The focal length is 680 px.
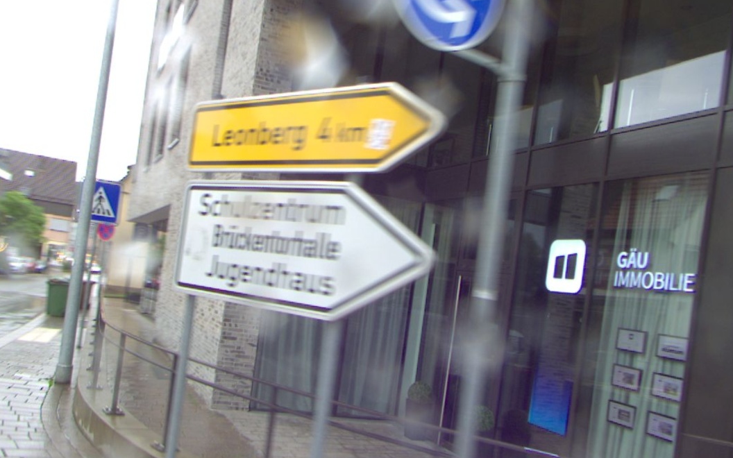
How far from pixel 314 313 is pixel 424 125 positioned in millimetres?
1006

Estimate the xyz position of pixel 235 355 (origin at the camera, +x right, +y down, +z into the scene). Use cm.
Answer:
(-195, 181, 992)

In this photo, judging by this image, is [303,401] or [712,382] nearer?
[712,382]

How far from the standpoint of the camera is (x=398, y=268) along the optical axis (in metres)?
3.09

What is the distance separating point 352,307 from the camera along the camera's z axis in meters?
3.24

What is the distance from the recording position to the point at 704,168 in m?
6.73

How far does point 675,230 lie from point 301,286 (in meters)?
5.16

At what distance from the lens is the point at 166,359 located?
46.0 ft

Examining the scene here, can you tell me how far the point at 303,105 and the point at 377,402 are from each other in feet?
27.3

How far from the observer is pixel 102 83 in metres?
8.06

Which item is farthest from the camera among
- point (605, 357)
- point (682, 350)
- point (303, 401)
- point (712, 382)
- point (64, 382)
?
point (64, 382)

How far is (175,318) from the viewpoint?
13.9 meters

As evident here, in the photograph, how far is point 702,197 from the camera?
23.3ft

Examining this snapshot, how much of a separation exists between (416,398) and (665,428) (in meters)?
5.23

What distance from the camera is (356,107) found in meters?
3.39

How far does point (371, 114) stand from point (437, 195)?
0.58m

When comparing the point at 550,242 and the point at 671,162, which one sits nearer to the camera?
the point at 671,162

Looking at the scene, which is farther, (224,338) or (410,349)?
(410,349)

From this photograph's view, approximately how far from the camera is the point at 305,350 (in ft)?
35.2

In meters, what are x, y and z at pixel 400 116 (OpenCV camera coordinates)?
(0.14, -0.49, 3.22)

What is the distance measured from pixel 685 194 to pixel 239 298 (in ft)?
17.5

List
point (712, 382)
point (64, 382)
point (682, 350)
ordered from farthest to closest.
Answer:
point (64, 382), point (682, 350), point (712, 382)

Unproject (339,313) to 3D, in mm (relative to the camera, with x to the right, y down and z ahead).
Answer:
(-138, 390, 3271)
